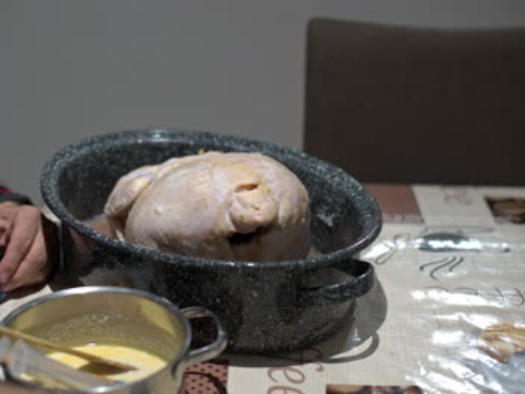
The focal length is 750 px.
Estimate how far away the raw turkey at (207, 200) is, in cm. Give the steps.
Edges: (104, 206), (309, 206)
True size ≈ 22.2 cm
Apparent size = 309 − 104 = 205 px
Depth = focal length × true size ÷ apparent size = 750 × 22.2 ÷ 205 = 81.2 cm
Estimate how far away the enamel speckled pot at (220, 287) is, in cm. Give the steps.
Edges: (45, 204), (374, 271)
True size ≈ 34.7 cm
Apparent size = √((374 − 45)² + (271 − 204)²) = 336 px
Depth = focal length × true size ÷ apparent size = 750 × 34.7 ÷ 336 = 77.5 cm
